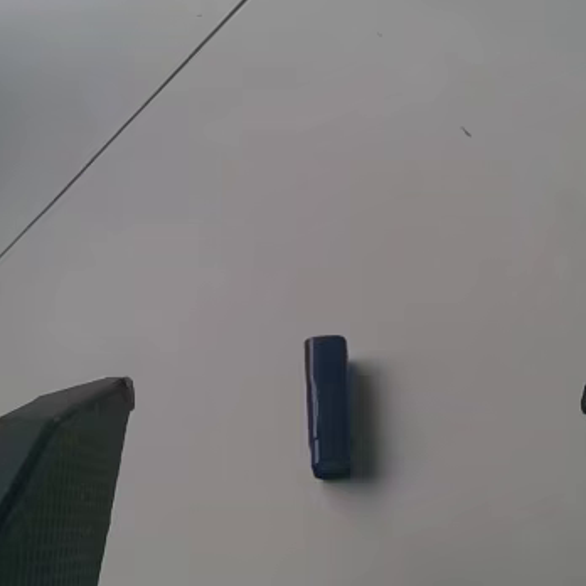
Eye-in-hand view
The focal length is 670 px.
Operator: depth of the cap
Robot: 5.9 inches
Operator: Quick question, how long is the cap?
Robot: 1.3 inches
